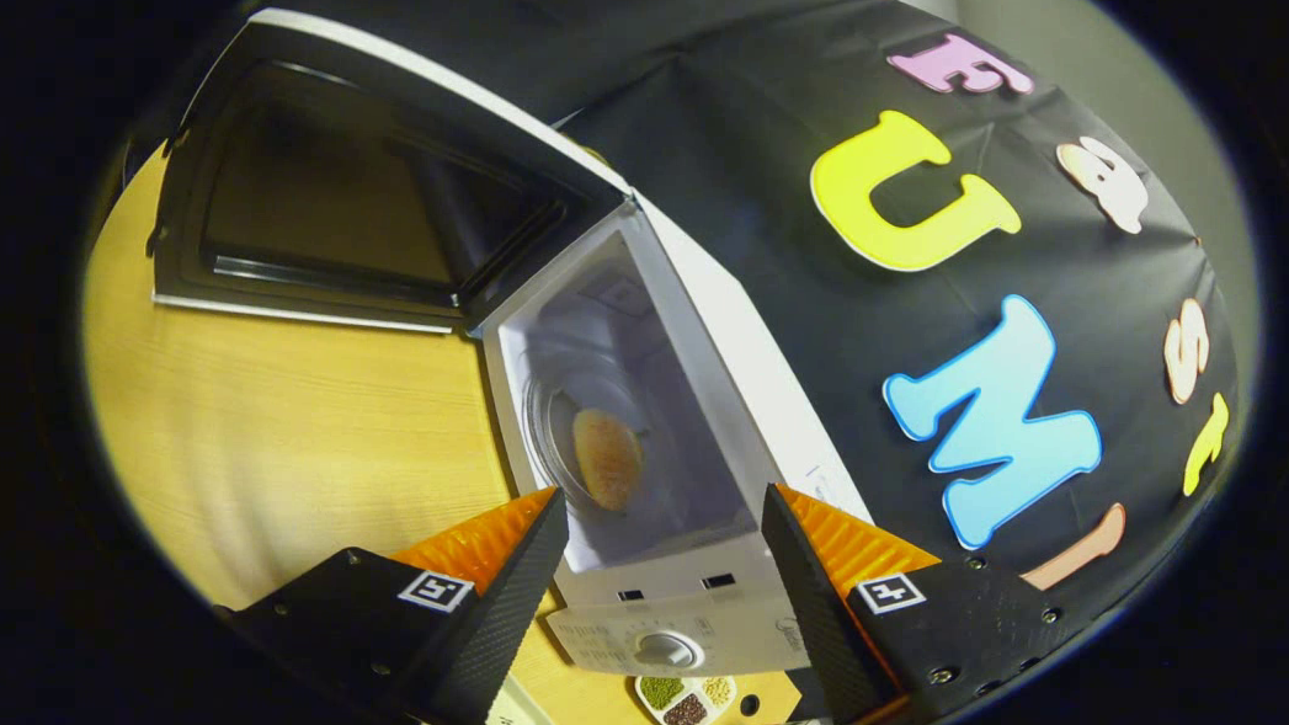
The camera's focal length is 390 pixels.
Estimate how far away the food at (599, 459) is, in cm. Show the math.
Real size ≈ 6.0 cm
Edge pixels: (576, 459), (642, 459)
Size in the image = 642 − 576 = 66 px
Depth = focal length × real size / size in the image = 390 × 6.0 / 66 = 35.5 cm
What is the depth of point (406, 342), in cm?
30.5
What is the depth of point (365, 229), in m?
0.201
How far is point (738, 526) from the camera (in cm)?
19.8
